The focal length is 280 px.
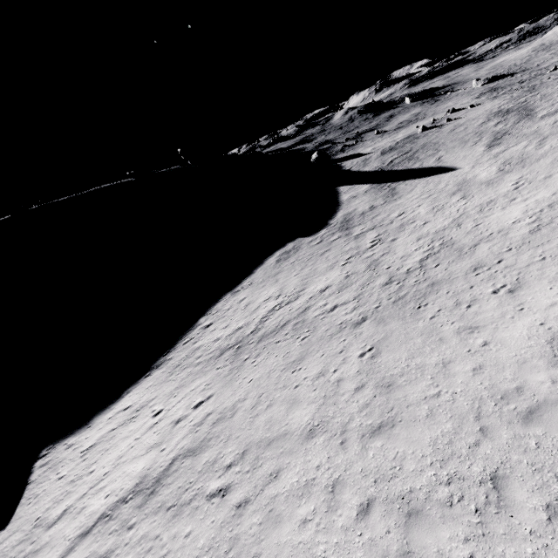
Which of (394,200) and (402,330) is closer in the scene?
(402,330)

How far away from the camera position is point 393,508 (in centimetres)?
724

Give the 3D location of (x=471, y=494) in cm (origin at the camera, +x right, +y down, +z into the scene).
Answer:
(468, 525, 679)

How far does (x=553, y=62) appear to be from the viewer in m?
76.1

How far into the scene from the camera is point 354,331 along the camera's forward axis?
1454cm

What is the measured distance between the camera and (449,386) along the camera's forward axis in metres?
9.51

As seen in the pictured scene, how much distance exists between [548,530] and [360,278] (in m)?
14.7

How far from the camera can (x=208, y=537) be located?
8.88m

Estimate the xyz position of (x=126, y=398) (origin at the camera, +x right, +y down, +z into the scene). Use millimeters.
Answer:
(-11264, 8876, 20656)

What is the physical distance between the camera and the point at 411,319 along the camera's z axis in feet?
43.9

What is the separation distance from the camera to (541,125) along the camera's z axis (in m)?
29.3

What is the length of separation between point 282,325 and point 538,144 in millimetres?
29539

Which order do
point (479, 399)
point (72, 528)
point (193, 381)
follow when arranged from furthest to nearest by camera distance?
point (193, 381) → point (72, 528) → point (479, 399)

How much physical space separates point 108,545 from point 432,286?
18190 millimetres

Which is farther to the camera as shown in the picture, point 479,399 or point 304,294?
point 304,294

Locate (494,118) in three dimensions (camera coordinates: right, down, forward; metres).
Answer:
(30.89, -23.03, 39.94)

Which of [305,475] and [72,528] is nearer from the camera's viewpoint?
[305,475]

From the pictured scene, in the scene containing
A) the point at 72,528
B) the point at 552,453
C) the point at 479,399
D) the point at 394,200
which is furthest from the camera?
the point at 394,200

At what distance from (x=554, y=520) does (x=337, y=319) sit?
1101cm

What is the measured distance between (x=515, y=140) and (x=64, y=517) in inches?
1841

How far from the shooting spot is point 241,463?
10750 millimetres

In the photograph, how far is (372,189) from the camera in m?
39.9

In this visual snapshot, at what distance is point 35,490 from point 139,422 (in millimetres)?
6306
